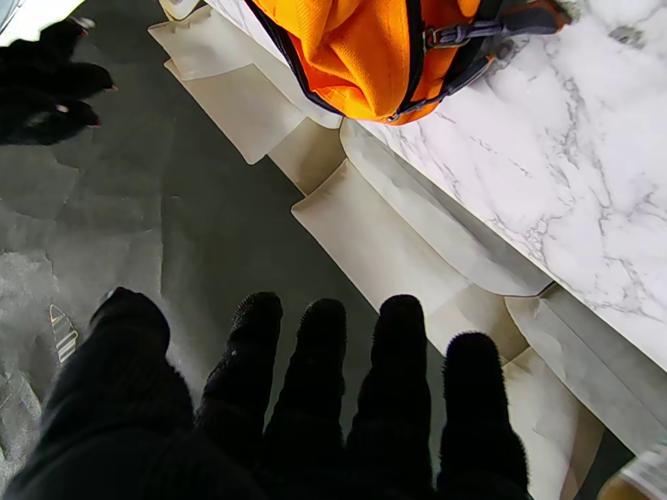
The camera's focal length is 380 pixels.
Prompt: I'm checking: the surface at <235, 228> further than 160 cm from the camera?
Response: no

